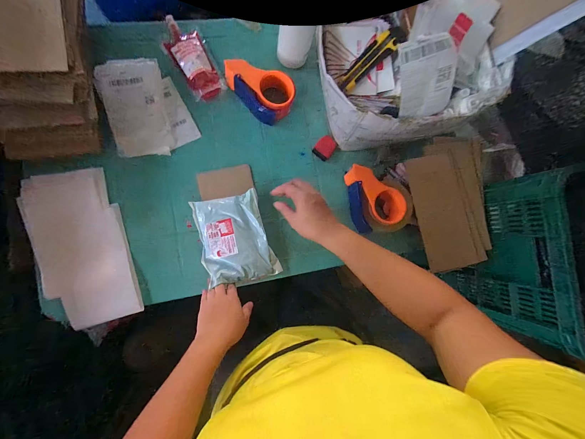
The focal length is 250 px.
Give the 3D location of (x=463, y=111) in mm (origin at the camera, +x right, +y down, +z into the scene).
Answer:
(334, -211, 481)

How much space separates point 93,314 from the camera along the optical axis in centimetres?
46.5

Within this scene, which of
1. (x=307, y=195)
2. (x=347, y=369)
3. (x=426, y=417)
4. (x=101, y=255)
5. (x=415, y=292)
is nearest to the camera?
(x=426, y=417)

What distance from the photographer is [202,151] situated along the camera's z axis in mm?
555

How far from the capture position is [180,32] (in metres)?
0.550

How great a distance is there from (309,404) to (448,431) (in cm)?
9.7

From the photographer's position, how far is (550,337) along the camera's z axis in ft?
1.602

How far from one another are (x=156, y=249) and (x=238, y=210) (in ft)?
0.622

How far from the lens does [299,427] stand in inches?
7.29

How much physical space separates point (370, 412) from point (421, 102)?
490mm

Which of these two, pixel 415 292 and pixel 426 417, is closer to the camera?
pixel 426 417

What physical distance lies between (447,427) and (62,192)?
0.675 meters

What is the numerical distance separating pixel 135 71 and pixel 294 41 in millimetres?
355

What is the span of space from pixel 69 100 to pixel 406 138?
64.4 cm

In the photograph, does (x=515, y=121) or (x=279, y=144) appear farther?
(x=515, y=121)

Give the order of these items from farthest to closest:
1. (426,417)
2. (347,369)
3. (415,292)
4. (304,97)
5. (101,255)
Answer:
(304,97)
(101,255)
(415,292)
(347,369)
(426,417)

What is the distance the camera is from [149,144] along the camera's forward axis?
527 mm

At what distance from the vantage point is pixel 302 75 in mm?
606

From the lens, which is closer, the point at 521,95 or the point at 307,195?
the point at 307,195

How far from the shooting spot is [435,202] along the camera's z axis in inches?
23.37

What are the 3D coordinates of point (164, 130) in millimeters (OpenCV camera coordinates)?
(-277, -193, 535)

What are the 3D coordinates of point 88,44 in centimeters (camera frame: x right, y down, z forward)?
(-41.0, -35.1, 49.7)

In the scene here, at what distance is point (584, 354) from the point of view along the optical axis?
1.460 ft
